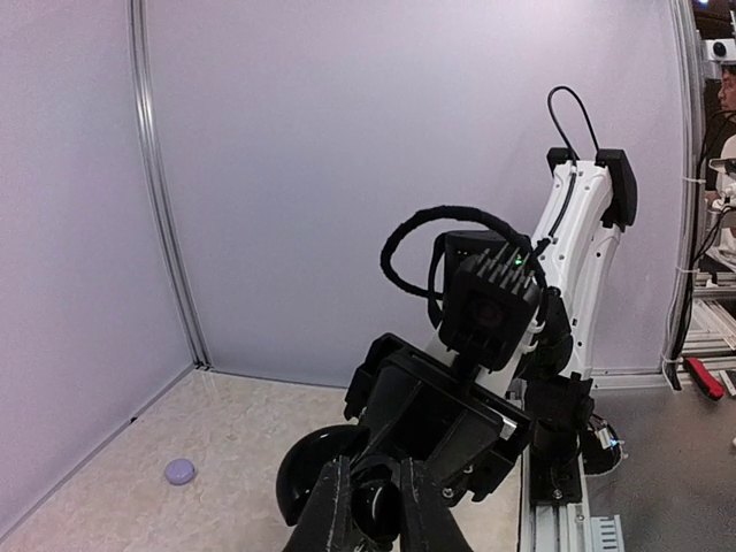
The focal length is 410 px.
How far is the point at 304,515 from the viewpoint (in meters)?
0.069

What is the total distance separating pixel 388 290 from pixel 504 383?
532 mm

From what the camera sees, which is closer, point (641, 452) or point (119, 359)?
point (641, 452)

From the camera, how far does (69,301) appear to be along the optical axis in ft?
1.951

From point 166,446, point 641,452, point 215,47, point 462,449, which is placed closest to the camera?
point 462,449

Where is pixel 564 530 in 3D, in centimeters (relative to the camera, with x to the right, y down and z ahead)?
(23.3, 30.4, 38.1)

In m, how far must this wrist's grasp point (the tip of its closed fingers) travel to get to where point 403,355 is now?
0.115

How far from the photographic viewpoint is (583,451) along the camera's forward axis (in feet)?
1.629

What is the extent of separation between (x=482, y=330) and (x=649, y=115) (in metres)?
0.578

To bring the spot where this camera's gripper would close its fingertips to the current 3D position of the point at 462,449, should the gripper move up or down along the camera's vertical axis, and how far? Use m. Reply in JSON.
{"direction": "down", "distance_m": 0.025}

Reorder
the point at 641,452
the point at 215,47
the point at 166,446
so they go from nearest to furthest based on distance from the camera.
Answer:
the point at 641,452
the point at 166,446
the point at 215,47

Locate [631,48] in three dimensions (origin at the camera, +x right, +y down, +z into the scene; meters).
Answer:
(0.404, -0.351, 0.465)

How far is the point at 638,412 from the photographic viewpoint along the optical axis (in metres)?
0.539

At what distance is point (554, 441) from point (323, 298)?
486mm

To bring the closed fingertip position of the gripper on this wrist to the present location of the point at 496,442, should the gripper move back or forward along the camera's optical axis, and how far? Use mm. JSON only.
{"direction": "forward", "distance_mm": 79}

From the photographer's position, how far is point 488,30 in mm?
527

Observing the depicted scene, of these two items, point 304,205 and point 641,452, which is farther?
point 304,205

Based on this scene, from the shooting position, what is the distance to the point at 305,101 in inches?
25.71

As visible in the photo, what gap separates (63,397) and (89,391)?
0.060 metres

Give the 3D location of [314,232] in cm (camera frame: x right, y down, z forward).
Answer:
(-10.0, -8.0, 73.5)

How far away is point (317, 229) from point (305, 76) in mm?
276

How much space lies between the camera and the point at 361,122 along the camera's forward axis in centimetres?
63.9

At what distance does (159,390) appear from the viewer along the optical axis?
0.793 m

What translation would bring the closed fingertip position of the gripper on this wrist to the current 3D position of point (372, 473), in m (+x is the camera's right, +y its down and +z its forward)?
(-0.001, -0.006, -0.010)

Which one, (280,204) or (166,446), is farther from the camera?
(280,204)

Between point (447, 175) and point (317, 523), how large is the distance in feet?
2.021

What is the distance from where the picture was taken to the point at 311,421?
663 mm
